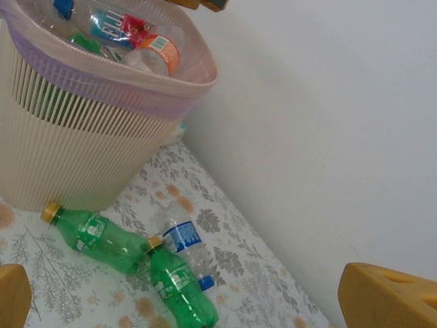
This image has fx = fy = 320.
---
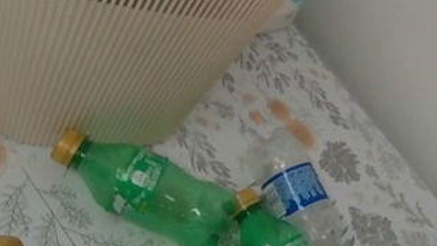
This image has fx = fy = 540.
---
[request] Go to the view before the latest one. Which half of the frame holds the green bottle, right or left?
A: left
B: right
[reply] A
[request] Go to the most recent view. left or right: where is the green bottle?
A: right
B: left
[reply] B
